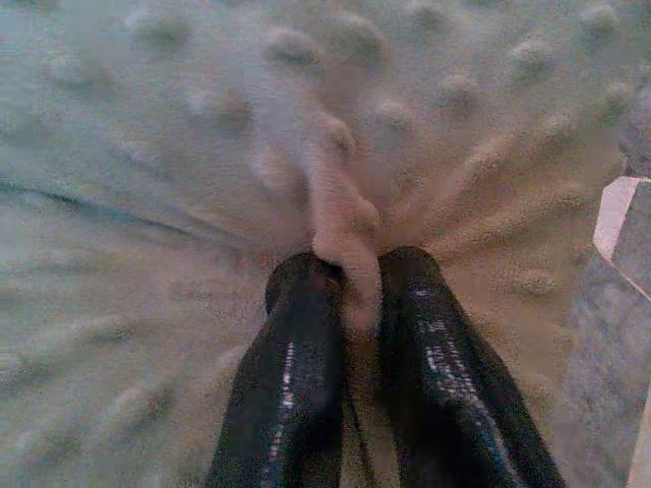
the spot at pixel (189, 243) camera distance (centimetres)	9.6
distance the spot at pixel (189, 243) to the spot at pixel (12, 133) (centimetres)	4.1
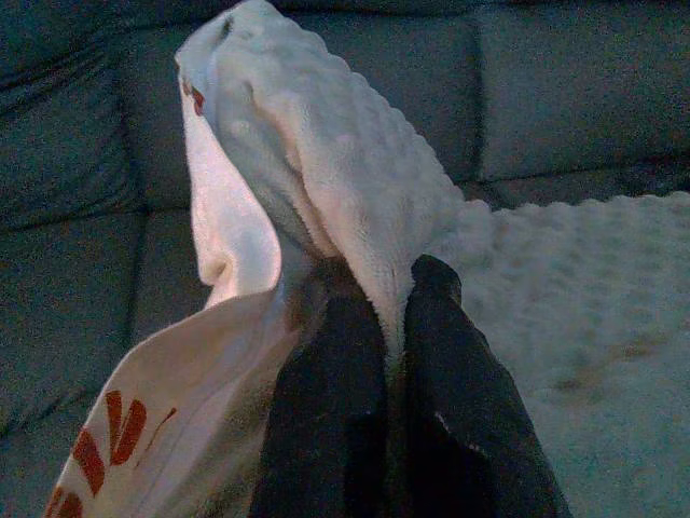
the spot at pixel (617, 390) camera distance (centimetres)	8.9
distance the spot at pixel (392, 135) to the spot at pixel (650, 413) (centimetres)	9.2
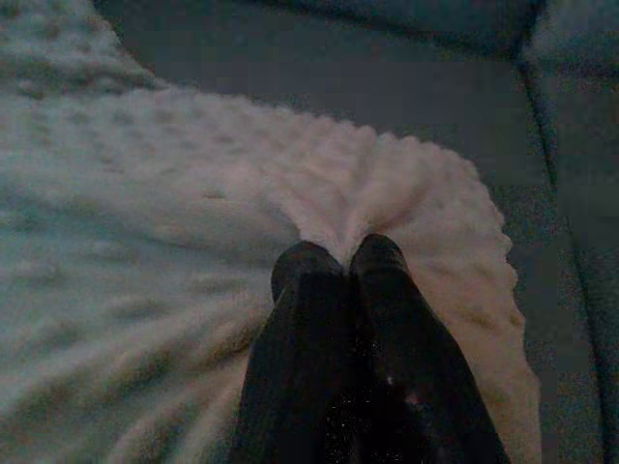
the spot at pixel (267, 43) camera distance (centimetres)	38.9
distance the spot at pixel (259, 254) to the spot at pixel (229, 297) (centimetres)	1.5
